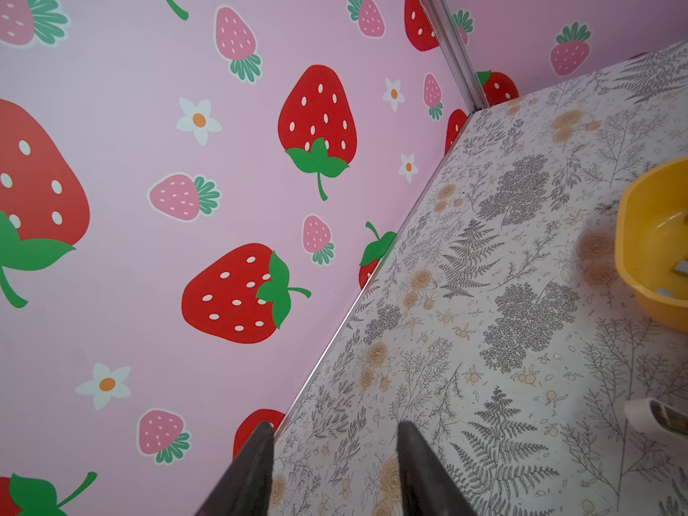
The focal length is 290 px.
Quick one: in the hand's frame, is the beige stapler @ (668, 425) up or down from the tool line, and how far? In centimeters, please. Go 9.6 cm down.
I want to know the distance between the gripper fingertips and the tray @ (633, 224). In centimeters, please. 38.9 cm.
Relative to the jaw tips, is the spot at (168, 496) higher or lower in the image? In the image, the spot at (168, 496) appears lower than the jaw tips.
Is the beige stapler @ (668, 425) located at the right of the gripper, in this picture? yes
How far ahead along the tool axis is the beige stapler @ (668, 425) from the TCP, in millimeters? Still 73 mm.
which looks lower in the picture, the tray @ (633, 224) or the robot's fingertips The robot's fingertips are lower in the picture.
